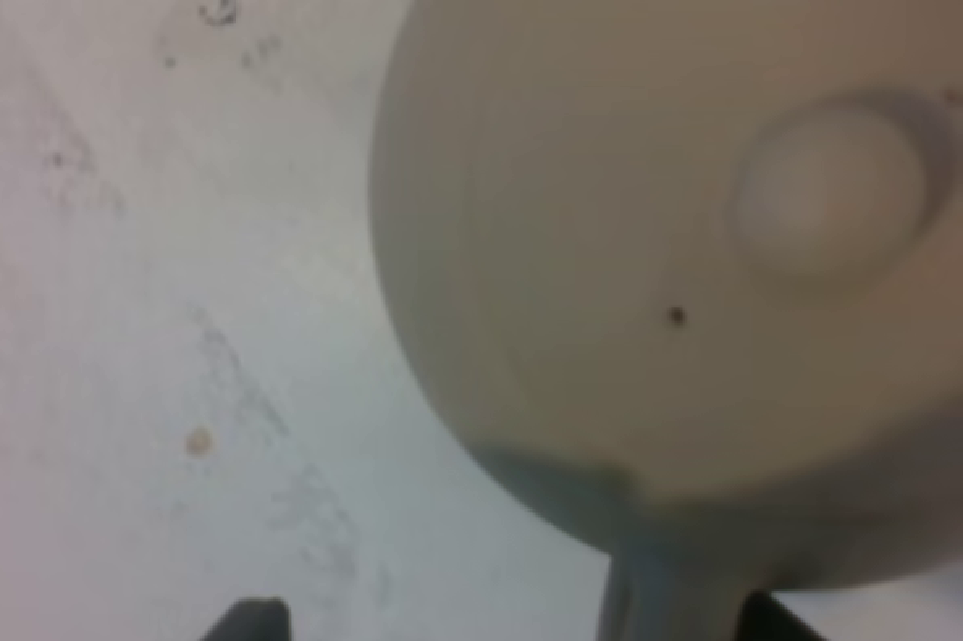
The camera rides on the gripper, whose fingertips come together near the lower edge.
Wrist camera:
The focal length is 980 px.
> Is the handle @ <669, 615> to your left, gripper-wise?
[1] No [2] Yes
1
